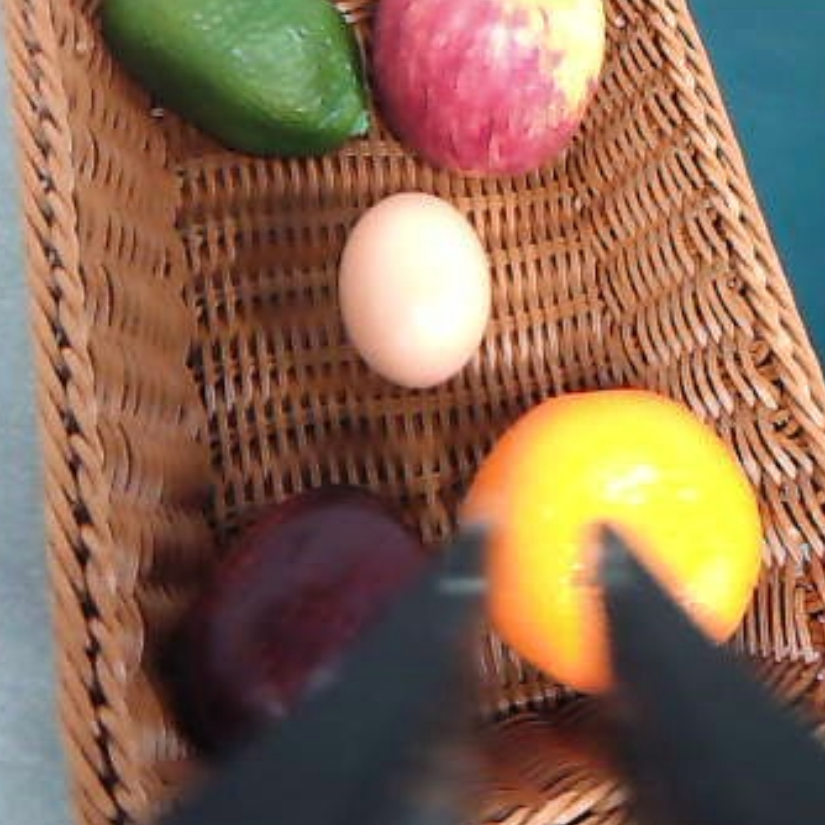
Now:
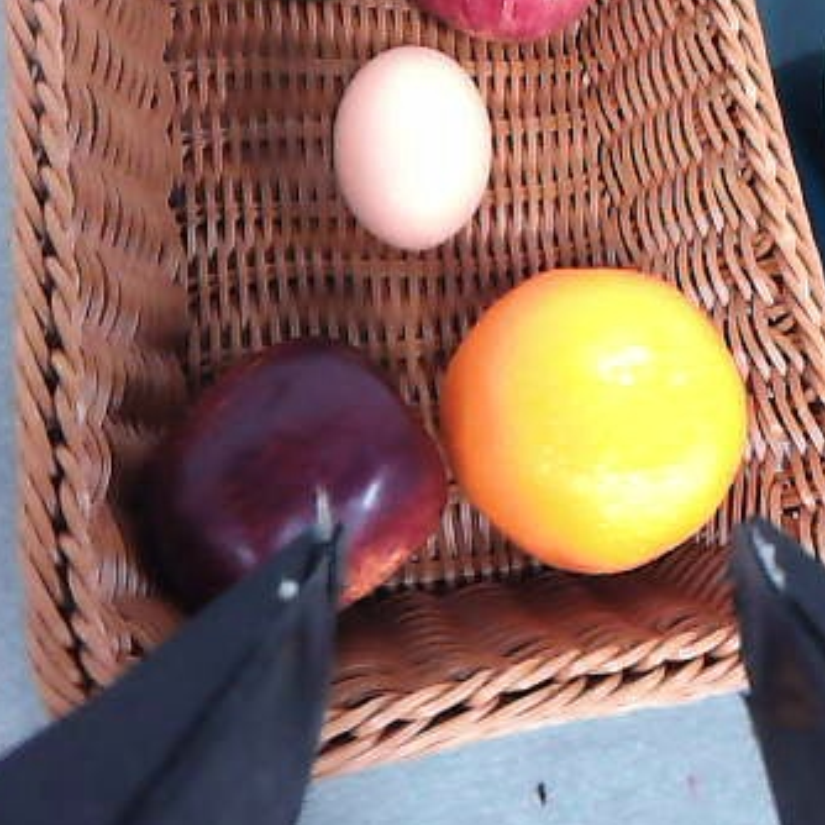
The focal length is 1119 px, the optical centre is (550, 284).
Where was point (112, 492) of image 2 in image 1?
[146, 658]
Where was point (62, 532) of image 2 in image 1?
[101, 704]
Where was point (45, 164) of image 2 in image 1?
[65, 345]
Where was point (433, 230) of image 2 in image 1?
[441, 367]
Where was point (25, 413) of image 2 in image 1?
[59, 590]
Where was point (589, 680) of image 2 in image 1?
[628, 810]
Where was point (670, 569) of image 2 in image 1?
hidden
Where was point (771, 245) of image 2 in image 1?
[768, 352]
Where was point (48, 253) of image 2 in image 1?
[72, 430]
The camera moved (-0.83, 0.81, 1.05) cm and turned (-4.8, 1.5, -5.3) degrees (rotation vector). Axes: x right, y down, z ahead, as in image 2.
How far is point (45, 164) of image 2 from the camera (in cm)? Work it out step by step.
Match in image 1: (65, 345)
Lens distortion: small
With the camera's turn undone = (65, 345) rotated by (4.8, -1.5, 5.3) degrees = (30, 204)
Shift in y = 204 - 164 = 40 px
Pixels from centre = 204 - 284 = -80 px
Depth = (focal length * move down - pixels from centre * move ahead) / shift = (1119 * 0.81 - (-80) * 1.05) / 40 = (906.39 - (-84)) / 40 = 990.39 / 40 = 24.8 cm
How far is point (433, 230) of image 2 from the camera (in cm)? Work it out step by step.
Match in image 1: (441, 367)
Lens distortion: small
With the camera's turn undone = (441, 367) rotated by (4.8, -1.5, 5.3) degrees = (409, 262)
Shift in y = 262 - 230 = 32 px
Pixels from centre = 262 - 284 = -22 px
Depth = (focal length * move down - pixels from centre * move ahead) / shift = (1119 * 0.81 - (-22) * 1.05) / 32 = (906.39 - (-23.1)) / 32 = 929.49 / 32 = 29.0 cm
